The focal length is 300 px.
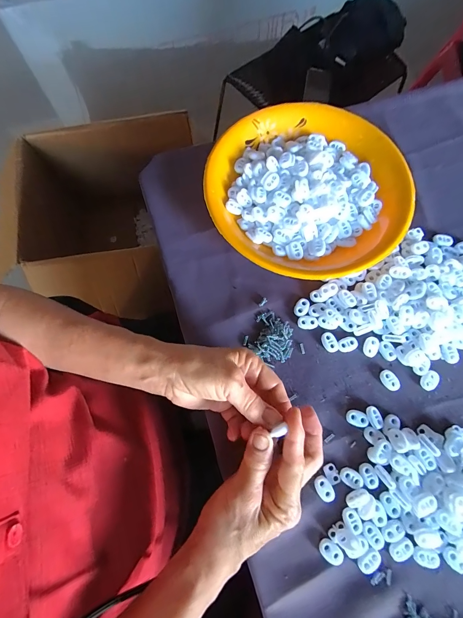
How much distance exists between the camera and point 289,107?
39.1cm

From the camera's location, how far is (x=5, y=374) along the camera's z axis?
0.747 feet

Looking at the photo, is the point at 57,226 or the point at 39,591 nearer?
the point at 39,591

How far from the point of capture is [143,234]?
95.5 cm

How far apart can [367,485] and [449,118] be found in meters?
0.503

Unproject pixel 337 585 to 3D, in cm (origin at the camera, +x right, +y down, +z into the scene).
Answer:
(9.5, 24.9, 26.7)

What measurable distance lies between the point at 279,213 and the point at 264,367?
18.7cm

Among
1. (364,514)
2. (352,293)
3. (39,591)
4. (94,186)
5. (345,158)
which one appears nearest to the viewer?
(39,591)

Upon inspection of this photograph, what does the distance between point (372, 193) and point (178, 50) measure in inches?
88.46

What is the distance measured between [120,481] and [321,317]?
26.2 centimetres

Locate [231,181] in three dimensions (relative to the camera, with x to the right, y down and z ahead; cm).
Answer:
(0.0, -16.1, 37.3)

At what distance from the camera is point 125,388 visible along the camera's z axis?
0.321 meters

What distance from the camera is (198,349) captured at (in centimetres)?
25.5

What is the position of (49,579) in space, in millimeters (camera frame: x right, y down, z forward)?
(-132, 196, 214)

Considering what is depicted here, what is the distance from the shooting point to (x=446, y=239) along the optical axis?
1.203 ft

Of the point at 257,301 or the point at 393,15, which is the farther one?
the point at 393,15

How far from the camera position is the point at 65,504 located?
9.21 inches

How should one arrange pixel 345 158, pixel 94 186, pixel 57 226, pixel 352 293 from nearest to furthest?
pixel 352 293
pixel 345 158
pixel 94 186
pixel 57 226

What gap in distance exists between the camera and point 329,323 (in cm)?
33.4

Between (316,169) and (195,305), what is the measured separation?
0.223 m

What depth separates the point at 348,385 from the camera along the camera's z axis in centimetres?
31.9

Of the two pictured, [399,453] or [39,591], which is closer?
[39,591]
